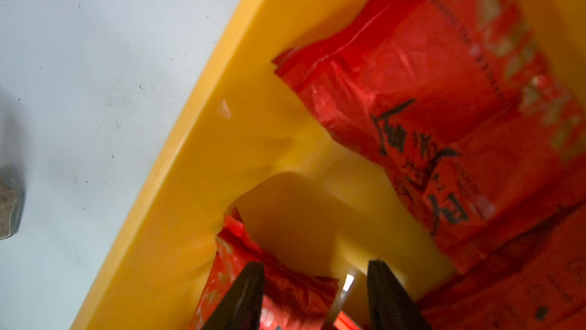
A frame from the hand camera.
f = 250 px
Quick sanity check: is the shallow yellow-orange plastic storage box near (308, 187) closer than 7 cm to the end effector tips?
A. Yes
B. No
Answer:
A.
